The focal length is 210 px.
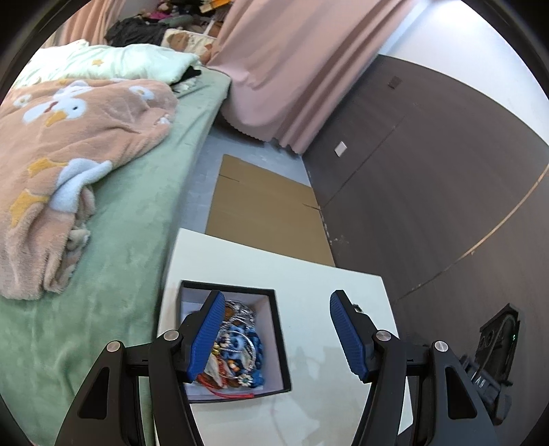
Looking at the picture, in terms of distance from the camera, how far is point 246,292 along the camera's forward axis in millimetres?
223

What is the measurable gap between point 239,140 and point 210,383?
1.564 meters

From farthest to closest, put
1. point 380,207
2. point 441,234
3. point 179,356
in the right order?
1. point 380,207
2. point 441,234
3. point 179,356

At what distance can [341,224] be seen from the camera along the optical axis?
1.144m

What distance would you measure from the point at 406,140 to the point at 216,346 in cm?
111.0

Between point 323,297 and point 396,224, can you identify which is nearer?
point 323,297

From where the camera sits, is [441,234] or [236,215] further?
[236,215]

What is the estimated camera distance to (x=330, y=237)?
1202 millimetres

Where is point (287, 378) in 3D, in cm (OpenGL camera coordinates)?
(1.1, -14.0, -18.0)

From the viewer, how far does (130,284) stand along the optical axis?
8.05 inches

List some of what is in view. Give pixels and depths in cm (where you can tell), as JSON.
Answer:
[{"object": "green bed", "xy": [130, 206], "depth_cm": 25.9}, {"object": "white table", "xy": [309, 274], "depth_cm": 35.6}, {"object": "peach blanket", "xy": [69, 137]}, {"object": "black box", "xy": [279, 347], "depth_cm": 20.1}, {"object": "dark wall", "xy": [429, 172], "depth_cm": 68.7}]

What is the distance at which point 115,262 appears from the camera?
0.674ft

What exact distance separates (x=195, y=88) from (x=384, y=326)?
97.1 cm

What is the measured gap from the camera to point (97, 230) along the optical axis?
20.9cm

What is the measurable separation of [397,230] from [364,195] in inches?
11.80

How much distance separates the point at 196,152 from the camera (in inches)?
18.22

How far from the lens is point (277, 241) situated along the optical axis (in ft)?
3.353

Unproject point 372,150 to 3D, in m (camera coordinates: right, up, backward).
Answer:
(0.538, 0.493, -1.017)
